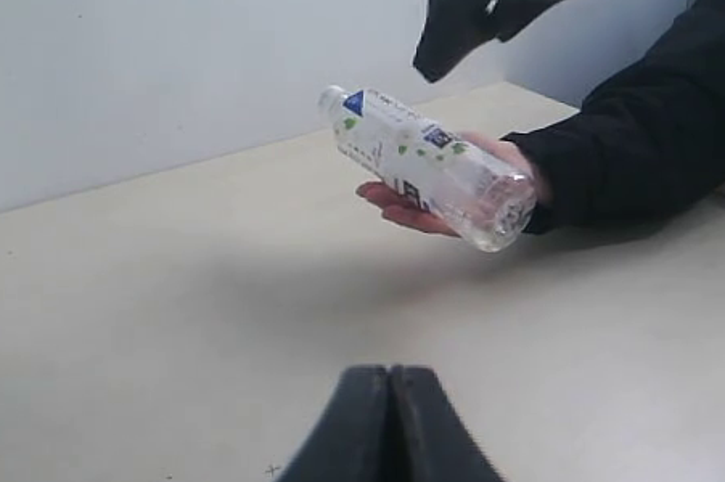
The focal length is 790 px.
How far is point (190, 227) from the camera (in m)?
0.698
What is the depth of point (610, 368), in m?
0.567
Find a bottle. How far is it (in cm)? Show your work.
Position in the image: (484, 200)
Endpoints: (402, 195), (443, 128)
Apparent size = √((443 − 402)² + (195 − 128)²) = 79 px
Physical size ≈ 5.6 cm
Distance from the camera = focal length × physical size ÷ apparent size = 790 × 5.6 ÷ 79 = 56.0 cm
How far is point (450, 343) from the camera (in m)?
0.577
